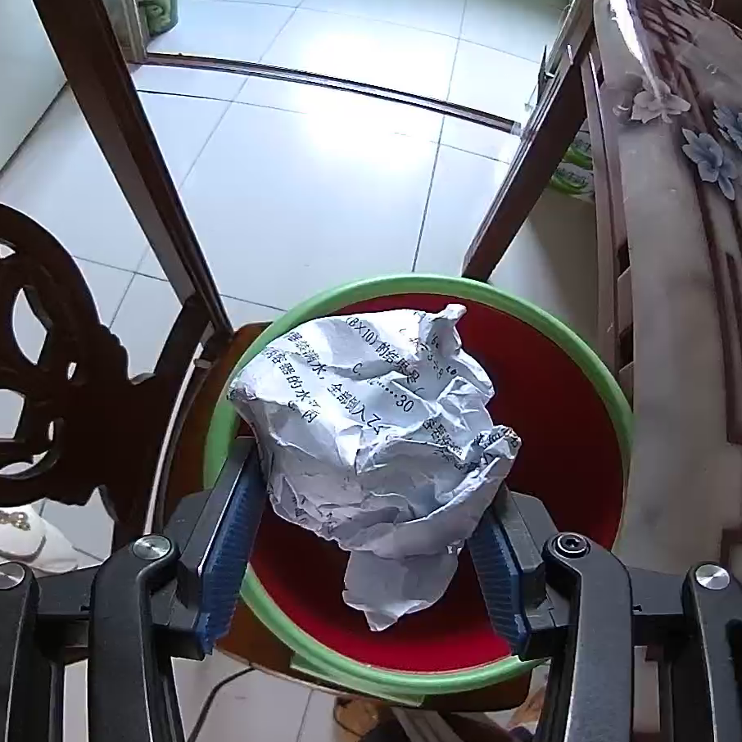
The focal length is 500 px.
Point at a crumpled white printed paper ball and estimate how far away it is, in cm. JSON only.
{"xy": [376, 423], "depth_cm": 9.3}
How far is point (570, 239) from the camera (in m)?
1.19
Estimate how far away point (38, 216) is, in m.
1.07
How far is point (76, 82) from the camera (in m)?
0.26
